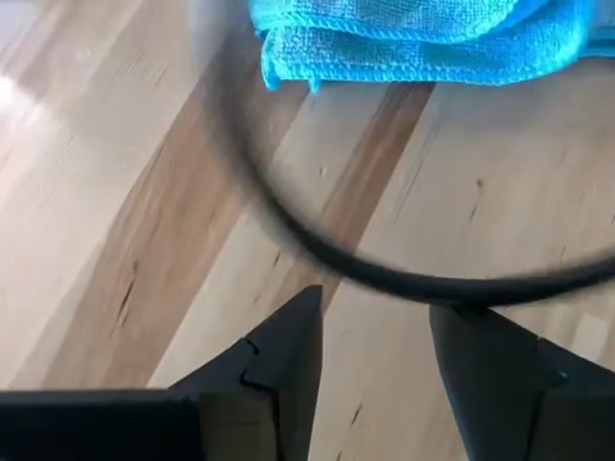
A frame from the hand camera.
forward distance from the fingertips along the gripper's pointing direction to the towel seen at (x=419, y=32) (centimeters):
6
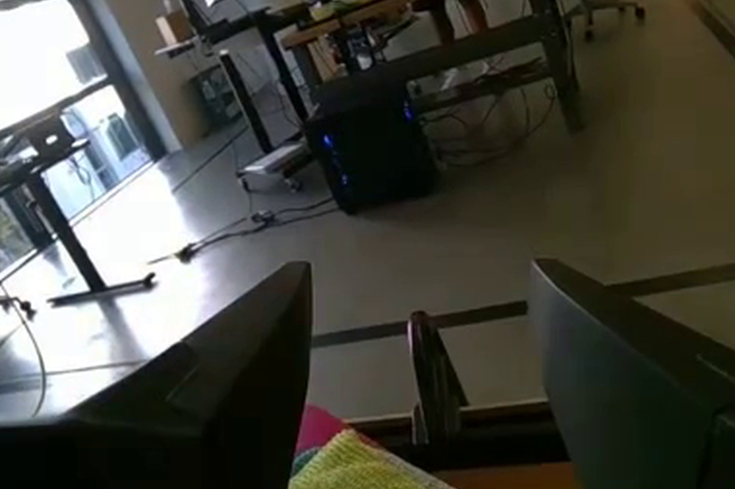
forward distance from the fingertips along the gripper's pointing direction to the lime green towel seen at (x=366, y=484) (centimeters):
5
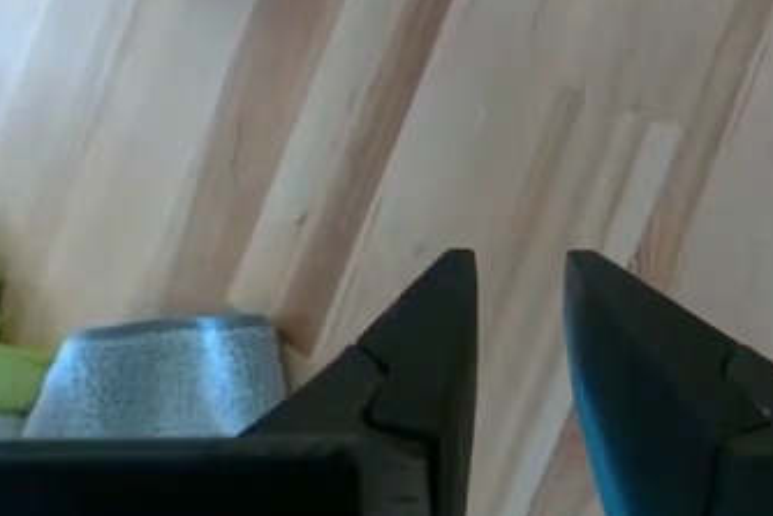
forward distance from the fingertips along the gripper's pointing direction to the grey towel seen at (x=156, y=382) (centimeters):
13
